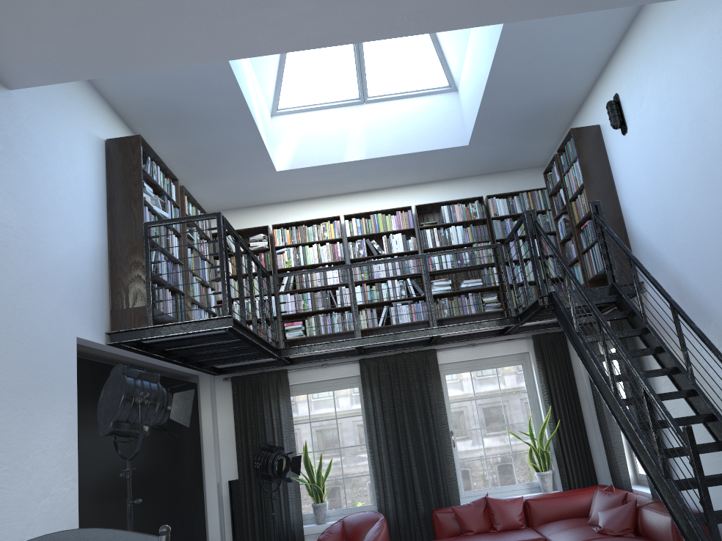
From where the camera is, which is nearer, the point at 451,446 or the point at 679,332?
the point at 679,332

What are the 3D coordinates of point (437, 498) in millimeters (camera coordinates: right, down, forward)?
(865, 2565, 7441)

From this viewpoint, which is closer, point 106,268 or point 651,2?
point 651,2

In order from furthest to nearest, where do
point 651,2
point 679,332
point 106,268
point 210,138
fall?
point 210,138 > point 106,268 > point 679,332 > point 651,2

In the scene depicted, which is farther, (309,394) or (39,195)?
(309,394)

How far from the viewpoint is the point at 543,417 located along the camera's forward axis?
7.73m

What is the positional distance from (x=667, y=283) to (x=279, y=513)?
4.80m

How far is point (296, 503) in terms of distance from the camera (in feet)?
24.5

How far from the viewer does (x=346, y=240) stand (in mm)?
8286

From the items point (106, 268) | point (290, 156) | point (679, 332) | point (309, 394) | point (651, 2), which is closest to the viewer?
point (651, 2)

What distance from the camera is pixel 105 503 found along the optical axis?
4.82 metres

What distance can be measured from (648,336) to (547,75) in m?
2.56

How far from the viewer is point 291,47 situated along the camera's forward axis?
3.87m

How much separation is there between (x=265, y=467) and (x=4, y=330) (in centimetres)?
387

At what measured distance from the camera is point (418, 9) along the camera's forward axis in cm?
367

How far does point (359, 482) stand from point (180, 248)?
3.55 meters

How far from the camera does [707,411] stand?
4.52m

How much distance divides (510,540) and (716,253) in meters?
3.48

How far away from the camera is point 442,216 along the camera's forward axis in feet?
26.4

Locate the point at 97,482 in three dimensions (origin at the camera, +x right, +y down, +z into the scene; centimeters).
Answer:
(-188, 152, 473)

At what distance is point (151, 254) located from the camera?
5350 millimetres

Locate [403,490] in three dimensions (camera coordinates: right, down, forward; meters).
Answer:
(0.48, 2.50, 7.50)

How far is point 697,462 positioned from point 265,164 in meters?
5.14
